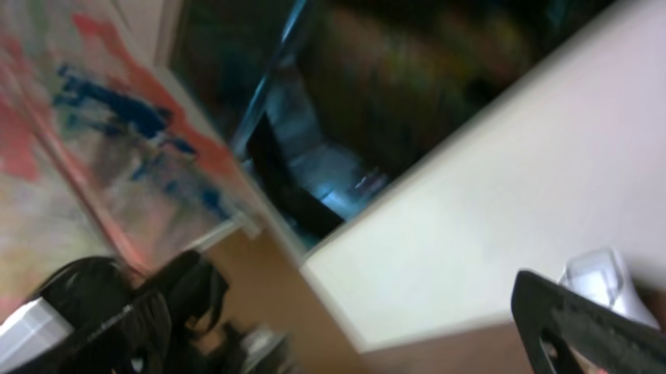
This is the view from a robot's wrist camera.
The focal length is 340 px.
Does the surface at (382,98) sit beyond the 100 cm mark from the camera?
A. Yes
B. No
A.

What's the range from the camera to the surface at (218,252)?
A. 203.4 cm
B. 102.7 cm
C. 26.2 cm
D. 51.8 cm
B.

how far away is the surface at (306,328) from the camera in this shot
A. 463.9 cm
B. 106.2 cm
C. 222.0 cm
B.

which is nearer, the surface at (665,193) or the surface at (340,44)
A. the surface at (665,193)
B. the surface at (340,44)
A.

